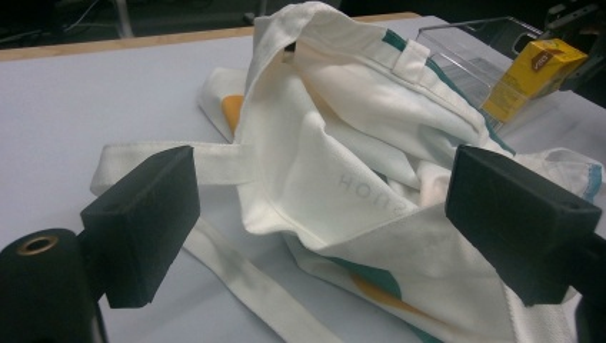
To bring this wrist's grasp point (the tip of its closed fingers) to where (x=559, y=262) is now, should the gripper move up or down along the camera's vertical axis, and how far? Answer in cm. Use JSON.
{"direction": "down", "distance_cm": 2.5}

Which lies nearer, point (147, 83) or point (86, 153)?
point (86, 153)

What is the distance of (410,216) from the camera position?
161mm

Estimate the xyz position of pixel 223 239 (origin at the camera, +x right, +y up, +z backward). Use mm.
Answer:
(-58, -49, -225)

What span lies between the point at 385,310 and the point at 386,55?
0.201 meters

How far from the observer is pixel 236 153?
0.183 meters

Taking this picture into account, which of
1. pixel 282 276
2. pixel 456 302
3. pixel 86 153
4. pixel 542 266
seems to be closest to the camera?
pixel 542 266

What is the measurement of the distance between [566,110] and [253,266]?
0.573 meters

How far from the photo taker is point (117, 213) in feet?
0.206

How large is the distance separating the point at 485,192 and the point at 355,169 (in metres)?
0.105

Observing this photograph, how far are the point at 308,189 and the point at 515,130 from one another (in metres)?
0.372

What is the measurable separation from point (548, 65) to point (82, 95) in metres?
0.480

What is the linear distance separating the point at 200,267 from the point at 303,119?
124 millimetres

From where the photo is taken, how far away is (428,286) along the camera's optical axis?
18.4 cm

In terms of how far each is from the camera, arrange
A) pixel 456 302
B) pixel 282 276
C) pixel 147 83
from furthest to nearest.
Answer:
pixel 147 83
pixel 282 276
pixel 456 302

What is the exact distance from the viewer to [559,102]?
1.708ft

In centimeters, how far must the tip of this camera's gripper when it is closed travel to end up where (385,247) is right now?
8.7

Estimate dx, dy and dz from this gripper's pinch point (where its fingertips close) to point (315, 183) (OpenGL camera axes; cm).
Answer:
(0.3, -1.2, -9.6)

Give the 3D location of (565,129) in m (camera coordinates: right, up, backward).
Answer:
(0.393, 0.064, -0.462)

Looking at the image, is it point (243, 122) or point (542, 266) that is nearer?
point (542, 266)

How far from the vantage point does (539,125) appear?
454 millimetres

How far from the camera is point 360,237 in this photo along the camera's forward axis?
0.168 m

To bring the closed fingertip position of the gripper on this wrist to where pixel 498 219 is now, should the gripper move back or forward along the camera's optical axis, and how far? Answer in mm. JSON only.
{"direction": "back", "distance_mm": 27}

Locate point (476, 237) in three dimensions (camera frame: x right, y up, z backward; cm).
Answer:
(5.0, -1.9, -8.9)

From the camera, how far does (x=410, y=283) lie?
18.7 cm

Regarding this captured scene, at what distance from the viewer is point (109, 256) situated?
65 mm

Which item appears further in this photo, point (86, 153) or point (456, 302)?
point (86, 153)
